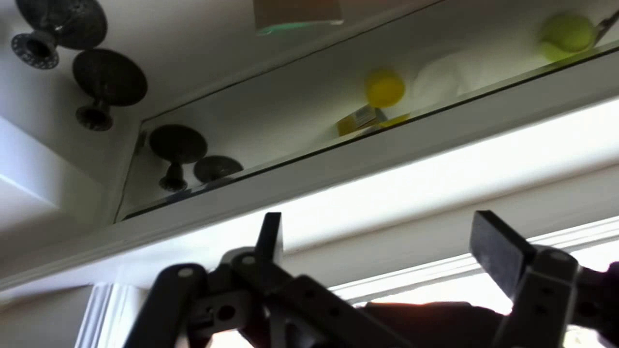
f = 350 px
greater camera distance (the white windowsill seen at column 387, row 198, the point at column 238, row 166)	the point at column 238, row 166
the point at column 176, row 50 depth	47.9 centimeters
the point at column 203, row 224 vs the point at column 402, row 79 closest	the point at column 203, row 224
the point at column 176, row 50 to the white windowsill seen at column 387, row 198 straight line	35.4 centimeters
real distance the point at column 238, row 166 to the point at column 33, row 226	32.6 centimeters
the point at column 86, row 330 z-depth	34.9 centimeters
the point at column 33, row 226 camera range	41.5 centimeters
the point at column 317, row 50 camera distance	52.8 centimeters
